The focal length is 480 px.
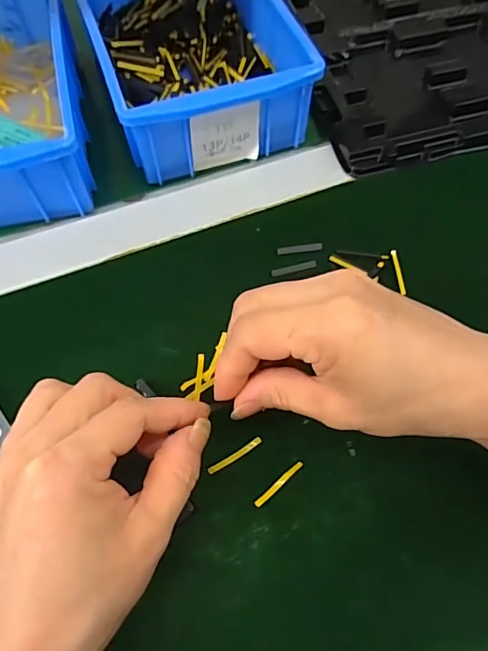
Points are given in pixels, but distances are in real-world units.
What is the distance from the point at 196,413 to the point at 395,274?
0.171 meters

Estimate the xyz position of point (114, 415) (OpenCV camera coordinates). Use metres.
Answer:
(-0.051, 0.036, 0.191)

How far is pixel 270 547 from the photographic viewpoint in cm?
23.5

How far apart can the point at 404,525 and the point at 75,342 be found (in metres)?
0.215

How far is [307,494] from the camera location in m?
0.249

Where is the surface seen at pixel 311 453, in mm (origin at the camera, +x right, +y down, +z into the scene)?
(38, 71, 259)

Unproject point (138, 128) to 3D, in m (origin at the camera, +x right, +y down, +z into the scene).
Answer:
(-0.066, -0.121, 0.319)

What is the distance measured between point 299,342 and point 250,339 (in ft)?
0.070

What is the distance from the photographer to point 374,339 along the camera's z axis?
17.8cm

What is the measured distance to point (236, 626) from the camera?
0.216 m

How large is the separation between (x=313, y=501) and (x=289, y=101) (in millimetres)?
259

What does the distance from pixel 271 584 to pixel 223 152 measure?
28.1 cm

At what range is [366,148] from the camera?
35.7 centimetres

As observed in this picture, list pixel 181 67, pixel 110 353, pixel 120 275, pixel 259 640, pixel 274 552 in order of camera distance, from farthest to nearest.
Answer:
pixel 181 67 > pixel 120 275 > pixel 110 353 > pixel 274 552 > pixel 259 640

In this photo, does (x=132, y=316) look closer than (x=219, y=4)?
Yes

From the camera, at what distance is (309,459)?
0.845 feet

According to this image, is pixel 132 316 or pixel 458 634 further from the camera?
pixel 132 316

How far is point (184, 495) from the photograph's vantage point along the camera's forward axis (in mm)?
198

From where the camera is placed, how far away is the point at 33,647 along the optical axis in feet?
0.522

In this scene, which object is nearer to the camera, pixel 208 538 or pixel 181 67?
pixel 208 538

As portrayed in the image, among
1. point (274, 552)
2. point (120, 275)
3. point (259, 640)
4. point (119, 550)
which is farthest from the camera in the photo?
point (120, 275)

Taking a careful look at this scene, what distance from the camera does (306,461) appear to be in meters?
0.257

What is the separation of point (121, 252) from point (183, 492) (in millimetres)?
188
